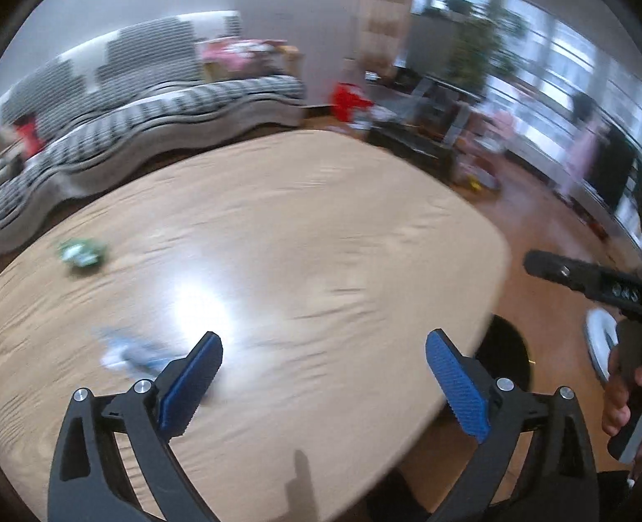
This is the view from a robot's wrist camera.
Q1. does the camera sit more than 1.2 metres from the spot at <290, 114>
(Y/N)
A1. N

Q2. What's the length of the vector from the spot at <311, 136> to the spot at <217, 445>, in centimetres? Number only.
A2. 56.9

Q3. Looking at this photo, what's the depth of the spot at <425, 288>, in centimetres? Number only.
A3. 26.4

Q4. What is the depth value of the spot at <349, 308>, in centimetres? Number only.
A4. 23.8

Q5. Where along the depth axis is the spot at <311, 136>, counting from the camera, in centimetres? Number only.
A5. 52.4

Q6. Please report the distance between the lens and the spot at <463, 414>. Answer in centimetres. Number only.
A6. 6.4

